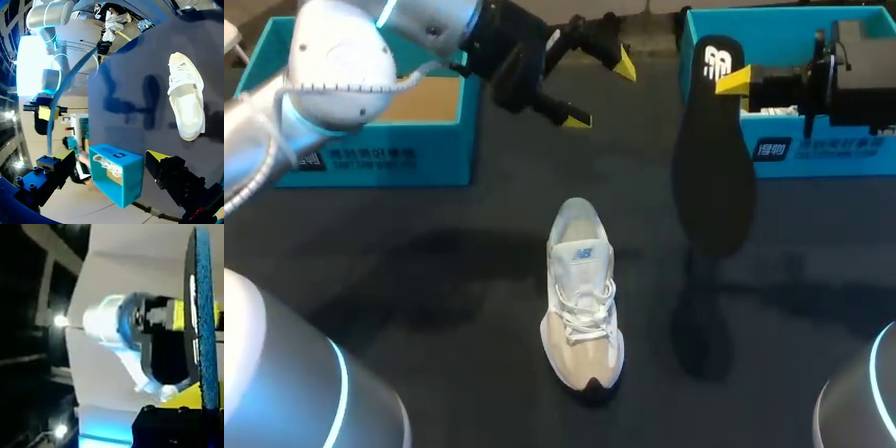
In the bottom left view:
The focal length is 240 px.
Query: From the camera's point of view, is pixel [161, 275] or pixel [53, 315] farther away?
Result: Pixel [53, 315].
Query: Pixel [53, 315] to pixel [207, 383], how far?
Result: Approximately 6.50 metres.
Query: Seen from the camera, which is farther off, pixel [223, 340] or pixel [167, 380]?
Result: Pixel [223, 340].
